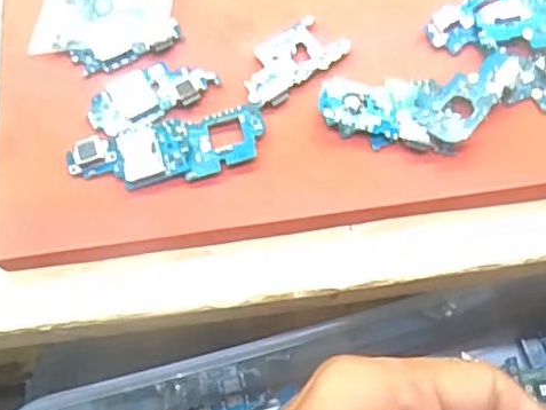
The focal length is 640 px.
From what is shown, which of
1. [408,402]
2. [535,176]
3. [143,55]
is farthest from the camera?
[143,55]

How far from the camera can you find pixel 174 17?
229mm

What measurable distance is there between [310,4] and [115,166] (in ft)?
0.295

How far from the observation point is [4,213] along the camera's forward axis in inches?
8.32

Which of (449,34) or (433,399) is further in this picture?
(449,34)

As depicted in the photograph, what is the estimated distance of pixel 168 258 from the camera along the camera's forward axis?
20.7 centimetres

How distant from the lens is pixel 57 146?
0.711 feet

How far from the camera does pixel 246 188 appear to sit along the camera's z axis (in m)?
0.206

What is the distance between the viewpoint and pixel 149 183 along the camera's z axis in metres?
0.208

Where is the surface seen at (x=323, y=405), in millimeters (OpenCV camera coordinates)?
(13, 51, 161)

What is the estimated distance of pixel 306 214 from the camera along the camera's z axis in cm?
20.3

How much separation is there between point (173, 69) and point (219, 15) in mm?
27

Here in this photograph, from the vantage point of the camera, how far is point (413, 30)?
0.729ft

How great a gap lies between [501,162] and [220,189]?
9.2 cm

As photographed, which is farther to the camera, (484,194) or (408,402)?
(484,194)

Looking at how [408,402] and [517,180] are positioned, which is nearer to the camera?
[408,402]

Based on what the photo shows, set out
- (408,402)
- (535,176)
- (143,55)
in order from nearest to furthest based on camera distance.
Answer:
(408,402)
(535,176)
(143,55)

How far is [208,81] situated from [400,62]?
0.066 meters

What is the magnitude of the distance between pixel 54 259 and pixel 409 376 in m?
0.118

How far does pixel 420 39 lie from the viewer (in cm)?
22.0

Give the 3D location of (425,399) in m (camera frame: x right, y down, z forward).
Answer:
(0.041, 0.052, 0.167)

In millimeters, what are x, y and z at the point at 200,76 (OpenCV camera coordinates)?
(-24, -44, 219)

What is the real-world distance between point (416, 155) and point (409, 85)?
0.082 ft
